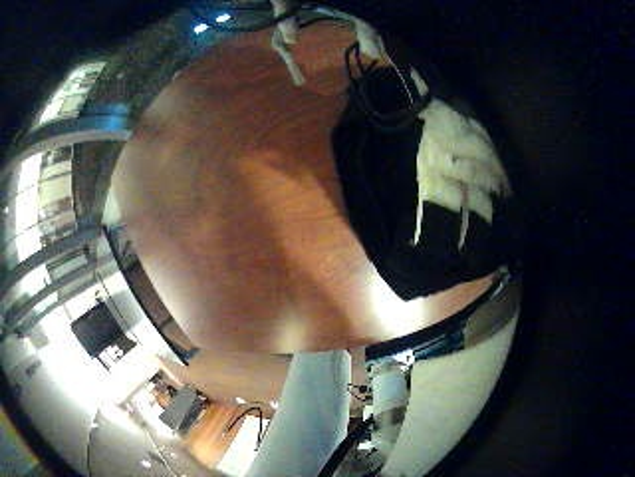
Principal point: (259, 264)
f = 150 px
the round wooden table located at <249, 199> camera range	18 centimeters.
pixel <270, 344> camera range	28 centimeters.
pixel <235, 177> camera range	18 centimeters.
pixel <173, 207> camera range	24 centimeters.
